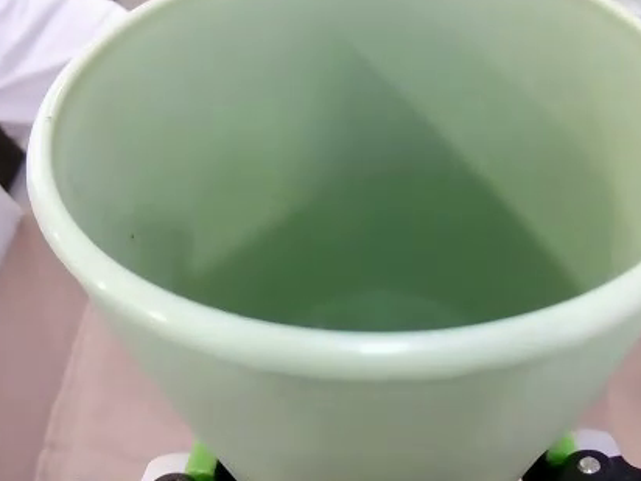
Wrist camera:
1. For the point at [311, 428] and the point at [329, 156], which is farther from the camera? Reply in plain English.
The point at [329, 156] sits farther back.
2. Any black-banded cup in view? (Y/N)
N
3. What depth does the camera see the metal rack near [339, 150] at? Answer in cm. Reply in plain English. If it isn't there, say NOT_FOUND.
NOT_FOUND
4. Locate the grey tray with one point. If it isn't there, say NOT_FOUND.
NOT_FOUND
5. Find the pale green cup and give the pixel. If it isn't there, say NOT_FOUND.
[369, 232]
